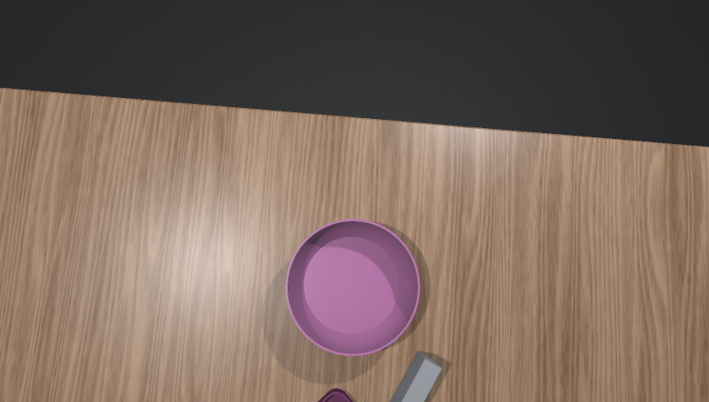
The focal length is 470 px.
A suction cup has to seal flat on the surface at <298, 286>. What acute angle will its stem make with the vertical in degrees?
57
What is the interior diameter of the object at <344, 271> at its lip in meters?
0.117
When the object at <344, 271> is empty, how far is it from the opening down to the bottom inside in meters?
0.034
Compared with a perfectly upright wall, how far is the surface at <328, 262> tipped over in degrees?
90
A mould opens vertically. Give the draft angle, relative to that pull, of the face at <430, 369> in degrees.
90
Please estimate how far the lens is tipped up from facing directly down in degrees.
8
